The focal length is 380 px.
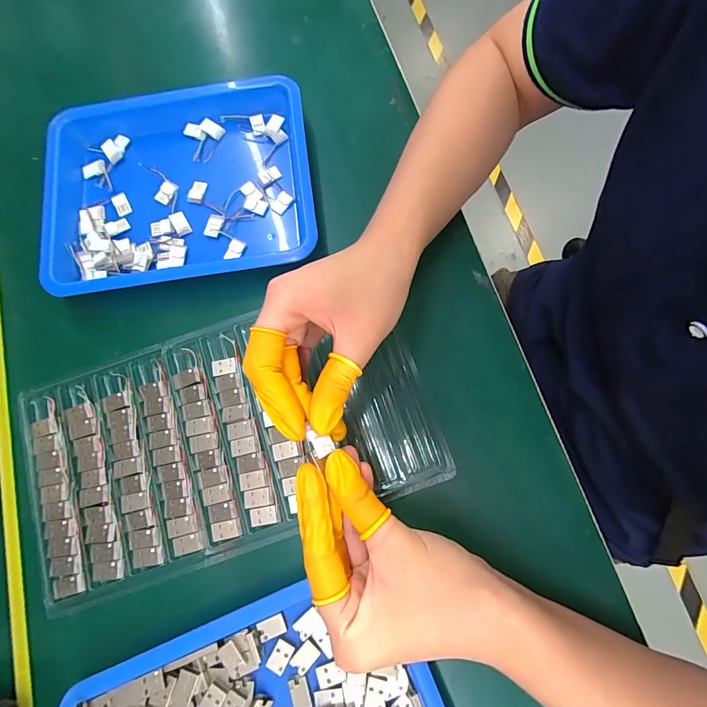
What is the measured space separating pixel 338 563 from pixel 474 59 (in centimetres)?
35.5

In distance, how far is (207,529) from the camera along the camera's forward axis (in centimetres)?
26.2

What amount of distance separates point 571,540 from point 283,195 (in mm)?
336

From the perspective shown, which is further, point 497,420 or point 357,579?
point 497,420

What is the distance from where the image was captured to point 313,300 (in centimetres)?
19.4

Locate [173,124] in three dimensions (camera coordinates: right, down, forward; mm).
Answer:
(-159, -202, 334)

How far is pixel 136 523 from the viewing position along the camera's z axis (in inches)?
10.44

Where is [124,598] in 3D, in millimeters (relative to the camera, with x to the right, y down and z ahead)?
(-157, 167, 259)

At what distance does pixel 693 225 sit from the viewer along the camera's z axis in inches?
7.62

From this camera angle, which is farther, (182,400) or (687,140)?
(182,400)

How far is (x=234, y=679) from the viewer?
238 millimetres

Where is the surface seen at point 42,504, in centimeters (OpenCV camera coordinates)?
(-22.2, 10.8, 27.1)

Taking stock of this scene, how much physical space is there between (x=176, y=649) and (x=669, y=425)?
0.35 metres

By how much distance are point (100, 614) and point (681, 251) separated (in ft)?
1.39

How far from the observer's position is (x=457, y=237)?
11.94 inches

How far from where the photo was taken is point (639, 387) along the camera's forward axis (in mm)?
268

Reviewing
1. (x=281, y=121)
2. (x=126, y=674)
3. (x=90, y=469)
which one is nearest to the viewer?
(x=126, y=674)

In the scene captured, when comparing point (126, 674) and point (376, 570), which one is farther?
point (126, 674)

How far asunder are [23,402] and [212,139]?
266mm

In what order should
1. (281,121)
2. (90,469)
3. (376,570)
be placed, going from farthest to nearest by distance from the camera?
(281,121)
(90,469)
(376,570)

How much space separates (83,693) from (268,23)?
1.783 feet

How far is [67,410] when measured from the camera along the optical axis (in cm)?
28.4

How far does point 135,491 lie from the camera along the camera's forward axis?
0.882 ft
